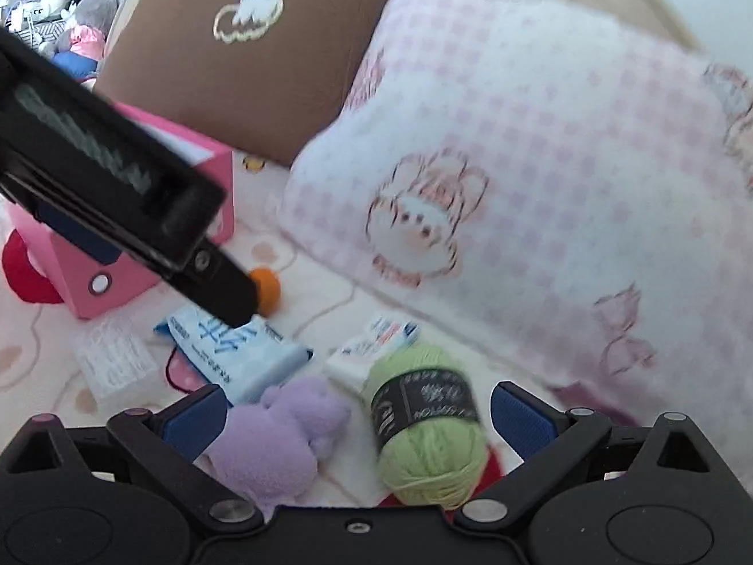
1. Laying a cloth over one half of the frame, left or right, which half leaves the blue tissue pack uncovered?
right
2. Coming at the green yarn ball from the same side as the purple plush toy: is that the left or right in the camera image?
left
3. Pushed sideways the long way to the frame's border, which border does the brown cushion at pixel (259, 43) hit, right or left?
right
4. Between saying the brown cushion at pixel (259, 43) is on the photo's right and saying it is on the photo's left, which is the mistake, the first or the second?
the first
